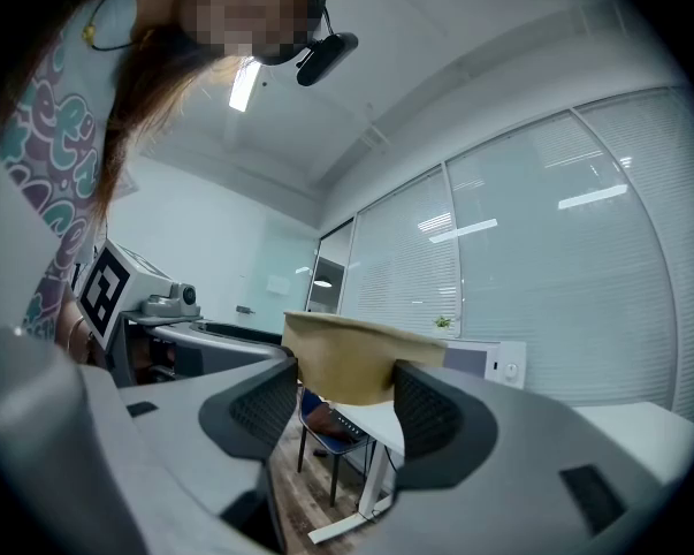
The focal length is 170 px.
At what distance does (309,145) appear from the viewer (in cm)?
209.1

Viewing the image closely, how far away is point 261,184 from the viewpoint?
2.245m

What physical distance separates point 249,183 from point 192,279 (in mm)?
1537

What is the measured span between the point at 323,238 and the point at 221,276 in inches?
58.85

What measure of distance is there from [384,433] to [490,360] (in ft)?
1.246

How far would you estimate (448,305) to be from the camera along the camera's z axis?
0.869m

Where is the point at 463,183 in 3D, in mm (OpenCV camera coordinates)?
(784, -627, 955)

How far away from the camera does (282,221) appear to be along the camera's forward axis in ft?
7.721

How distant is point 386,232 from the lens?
1.467 m

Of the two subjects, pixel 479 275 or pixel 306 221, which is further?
pixel 306 221

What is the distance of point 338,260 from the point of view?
216.7cm

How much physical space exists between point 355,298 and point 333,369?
1447 mm

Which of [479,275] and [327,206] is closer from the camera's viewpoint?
[479,275]

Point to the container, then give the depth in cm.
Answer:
(356, 356), 8.8 cm

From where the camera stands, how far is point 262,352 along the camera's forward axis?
9.2cm

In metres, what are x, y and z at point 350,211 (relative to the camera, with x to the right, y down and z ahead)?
(0.045, -0.813, 2.041)

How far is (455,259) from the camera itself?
90.6 centimetres

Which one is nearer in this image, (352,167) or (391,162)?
(391,162)
